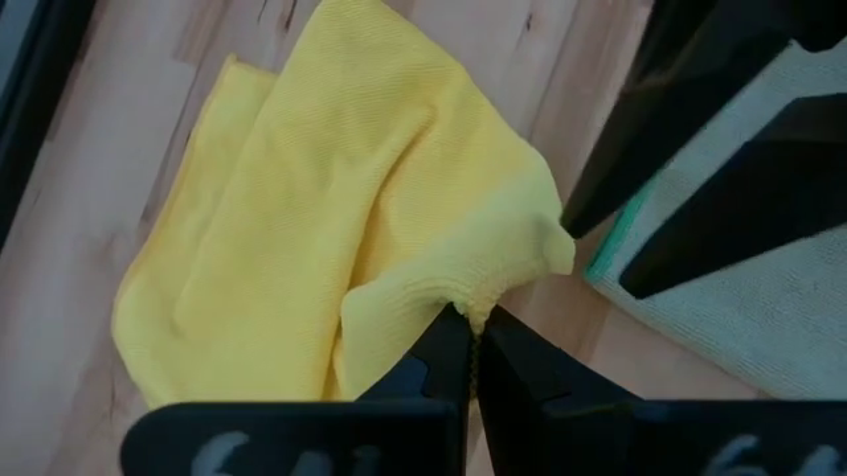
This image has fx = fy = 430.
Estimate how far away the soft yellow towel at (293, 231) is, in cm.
26.2
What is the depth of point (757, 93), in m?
0.24
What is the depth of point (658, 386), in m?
0.24
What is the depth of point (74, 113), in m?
0.30
